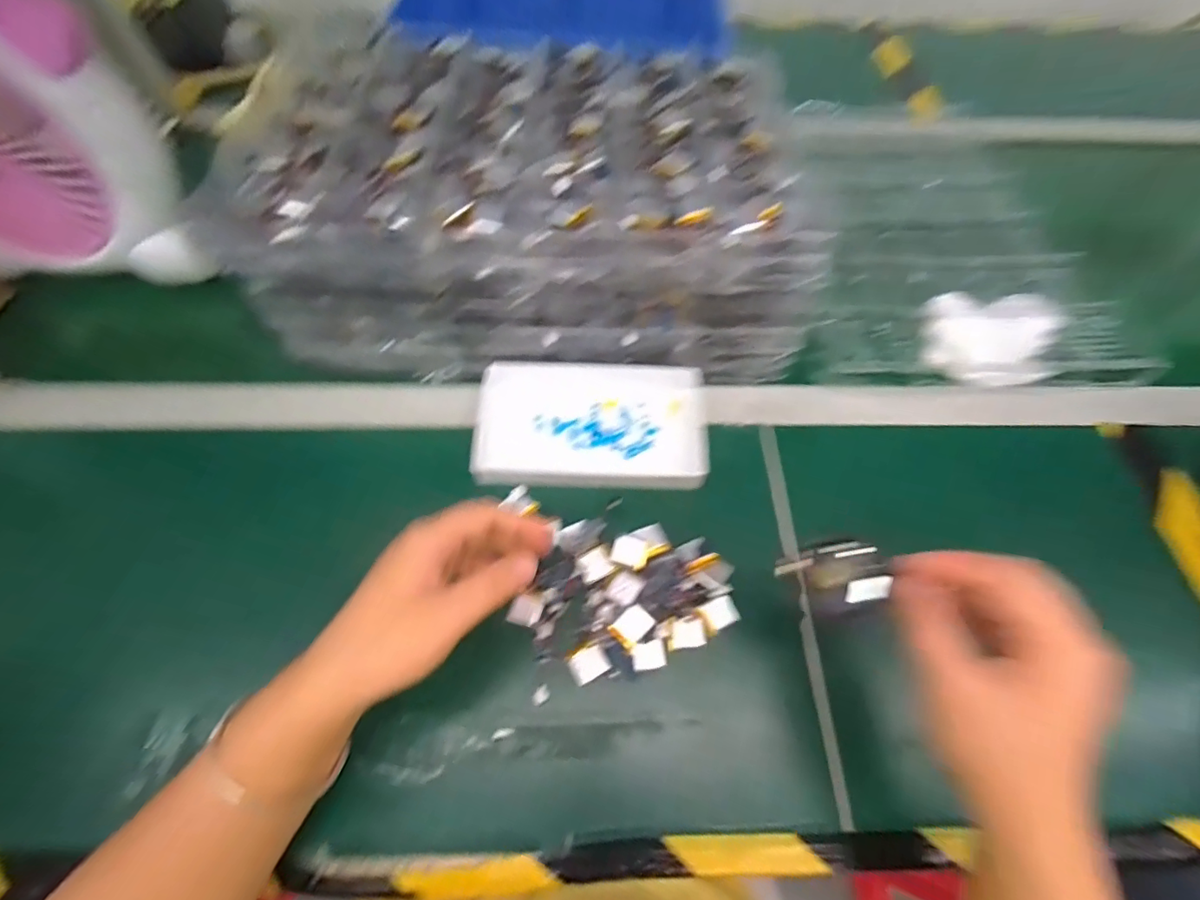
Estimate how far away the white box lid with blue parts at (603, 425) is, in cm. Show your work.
Edges: (473, 427), (708, 433)
Actual span ≈ 19.4 cm
Span in the image = √((708 - 473)² + (433 - 427)²) = 235 px
Focal length ≈ 520 px
Distance from the camera = focal length × actual span / span in the image = 520 × 19.4 / 235 = 42.9 cm
